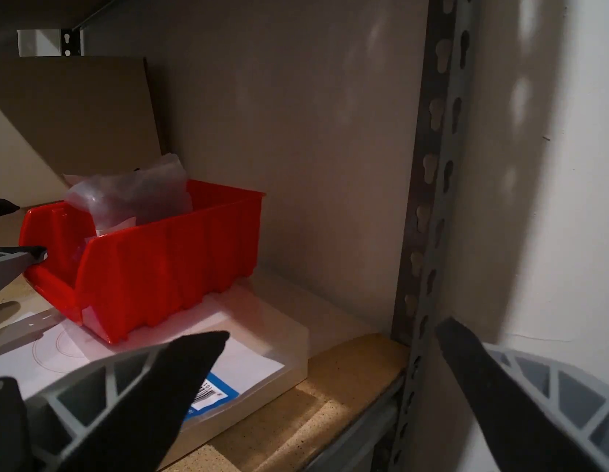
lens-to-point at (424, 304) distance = 0.251 m
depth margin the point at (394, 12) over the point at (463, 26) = 0.059 m
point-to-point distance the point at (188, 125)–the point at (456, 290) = 0.399 m
